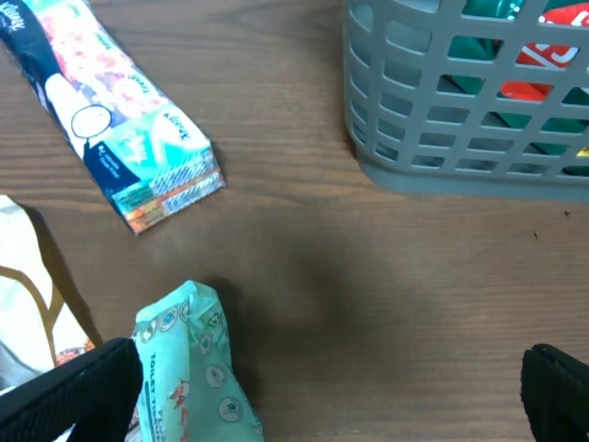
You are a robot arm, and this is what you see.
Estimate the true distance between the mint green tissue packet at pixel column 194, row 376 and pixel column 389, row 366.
12.0 cm

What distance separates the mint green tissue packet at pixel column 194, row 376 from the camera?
19.9 cm

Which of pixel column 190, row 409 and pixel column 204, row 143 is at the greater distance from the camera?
pixel column 204, row 143

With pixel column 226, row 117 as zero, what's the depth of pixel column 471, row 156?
-11.0 cm

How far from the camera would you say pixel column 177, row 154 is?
27.2 cm

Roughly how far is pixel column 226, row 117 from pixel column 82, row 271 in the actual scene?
17.2 cm

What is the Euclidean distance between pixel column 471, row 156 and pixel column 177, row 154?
19.6 cm

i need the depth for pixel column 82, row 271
28.6 cm

